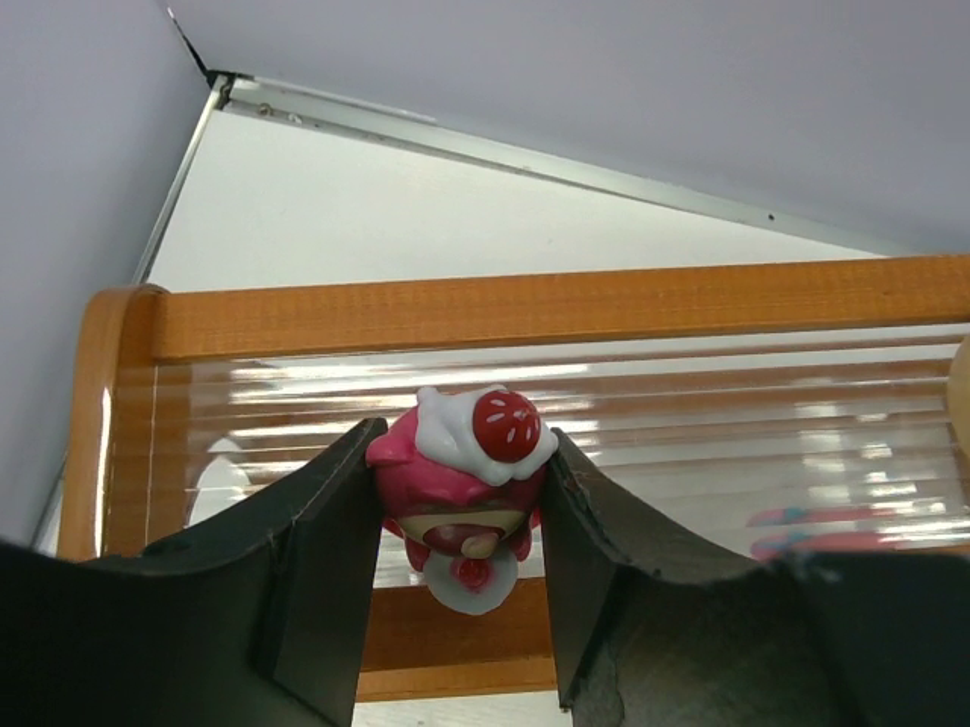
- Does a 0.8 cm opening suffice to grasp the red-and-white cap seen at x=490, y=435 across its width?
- No
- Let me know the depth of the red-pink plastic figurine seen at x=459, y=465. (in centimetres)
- About 11.6 cm
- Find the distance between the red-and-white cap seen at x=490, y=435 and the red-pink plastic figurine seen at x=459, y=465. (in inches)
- About 0.4 in
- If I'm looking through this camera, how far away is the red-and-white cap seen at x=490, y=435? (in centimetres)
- About 11.3 cm
